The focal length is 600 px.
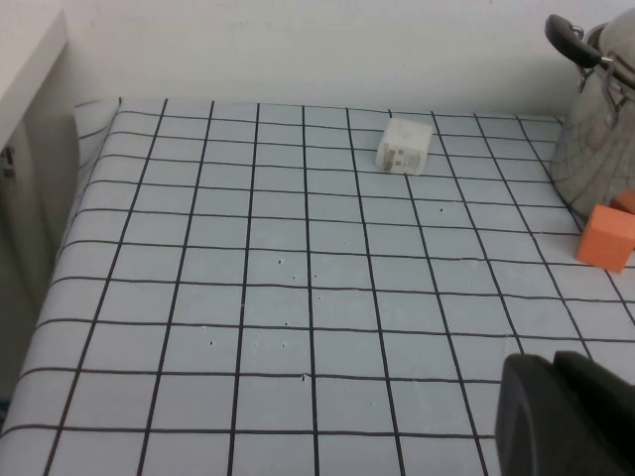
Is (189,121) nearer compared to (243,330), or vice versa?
(243,330)

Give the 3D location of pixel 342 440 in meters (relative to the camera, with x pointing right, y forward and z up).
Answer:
(0.018, 0.374, -0.121)

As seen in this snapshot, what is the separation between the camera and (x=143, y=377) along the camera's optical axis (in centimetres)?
39.9

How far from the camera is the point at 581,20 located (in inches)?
26.22

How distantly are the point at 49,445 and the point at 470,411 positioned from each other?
26.4cm

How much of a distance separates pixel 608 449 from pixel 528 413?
1.3cm

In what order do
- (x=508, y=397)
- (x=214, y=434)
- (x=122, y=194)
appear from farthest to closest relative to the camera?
(x=122, y=194)
(x=214, y=434)
(x=508, y=397)

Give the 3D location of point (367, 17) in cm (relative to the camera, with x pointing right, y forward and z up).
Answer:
(5.8, 65.3, 24.8)

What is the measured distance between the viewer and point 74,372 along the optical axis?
15.71 inches

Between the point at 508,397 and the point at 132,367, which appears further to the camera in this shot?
the point at 132,367

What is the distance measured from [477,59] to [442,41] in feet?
0.160

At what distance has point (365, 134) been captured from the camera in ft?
2.209

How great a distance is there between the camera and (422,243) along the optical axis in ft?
1.740

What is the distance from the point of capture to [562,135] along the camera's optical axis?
59.5 cm

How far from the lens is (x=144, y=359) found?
1.346 ft

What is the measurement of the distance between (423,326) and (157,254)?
0.222m

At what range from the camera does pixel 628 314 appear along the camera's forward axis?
0.479 metres

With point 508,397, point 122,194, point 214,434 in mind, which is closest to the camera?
point 508,397

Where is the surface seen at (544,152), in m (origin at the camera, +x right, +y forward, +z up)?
(0.257, 0.673, 0.105)

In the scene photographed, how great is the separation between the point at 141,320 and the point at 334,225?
192 millimetres

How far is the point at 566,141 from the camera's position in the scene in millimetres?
581

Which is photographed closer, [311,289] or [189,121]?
[311,289]

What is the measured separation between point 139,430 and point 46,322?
12.3 centimetres
